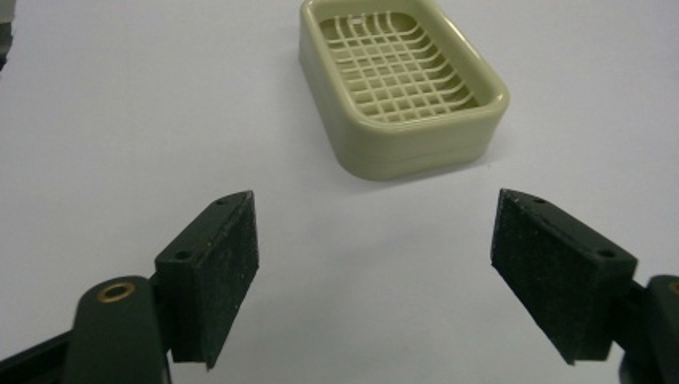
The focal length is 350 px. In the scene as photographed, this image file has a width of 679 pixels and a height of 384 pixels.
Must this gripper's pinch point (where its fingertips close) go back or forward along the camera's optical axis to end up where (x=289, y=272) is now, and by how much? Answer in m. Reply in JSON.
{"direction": "forward", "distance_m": 0.030}

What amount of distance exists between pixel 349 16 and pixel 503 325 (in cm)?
19.4

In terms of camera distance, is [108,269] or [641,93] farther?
[641,93]

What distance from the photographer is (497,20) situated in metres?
0.269

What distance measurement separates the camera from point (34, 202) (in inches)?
6.14

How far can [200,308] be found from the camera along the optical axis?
67 millimetres

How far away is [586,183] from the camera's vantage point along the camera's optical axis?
0.180 m

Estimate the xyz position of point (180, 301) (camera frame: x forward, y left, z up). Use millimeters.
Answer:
(66, 31, -21)

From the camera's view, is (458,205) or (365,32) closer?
(458,205)

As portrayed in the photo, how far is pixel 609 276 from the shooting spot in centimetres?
6.5

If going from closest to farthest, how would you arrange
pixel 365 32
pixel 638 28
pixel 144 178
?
1. pixel 144 178
2. pixel 365 32
3. pixel 638 28

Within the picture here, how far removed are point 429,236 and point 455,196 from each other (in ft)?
0.090

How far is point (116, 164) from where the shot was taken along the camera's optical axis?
6.72 inches

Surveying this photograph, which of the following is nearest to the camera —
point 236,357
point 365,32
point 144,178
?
point 236,357

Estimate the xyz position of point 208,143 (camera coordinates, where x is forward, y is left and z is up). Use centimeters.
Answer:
(18.2, 6.8, 2.6)

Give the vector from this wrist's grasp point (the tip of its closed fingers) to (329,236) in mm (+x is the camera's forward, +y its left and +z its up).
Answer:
(41, 14, -12)

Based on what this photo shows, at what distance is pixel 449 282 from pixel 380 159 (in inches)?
2.43

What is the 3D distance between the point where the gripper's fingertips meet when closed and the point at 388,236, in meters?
0.046

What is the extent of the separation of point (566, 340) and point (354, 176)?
116 mm

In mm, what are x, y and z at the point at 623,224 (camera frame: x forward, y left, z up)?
(167, -137, -16)

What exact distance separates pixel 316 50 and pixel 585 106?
171 millimetres

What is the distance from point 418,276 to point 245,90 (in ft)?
0.472

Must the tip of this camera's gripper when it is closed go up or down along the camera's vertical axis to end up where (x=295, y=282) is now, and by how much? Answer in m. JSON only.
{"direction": "down", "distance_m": 0.029}

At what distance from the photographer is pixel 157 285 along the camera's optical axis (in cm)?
6.7

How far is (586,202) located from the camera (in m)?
0.173

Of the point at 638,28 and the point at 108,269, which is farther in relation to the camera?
the point at 638,28

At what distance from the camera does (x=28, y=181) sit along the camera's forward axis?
162 mm
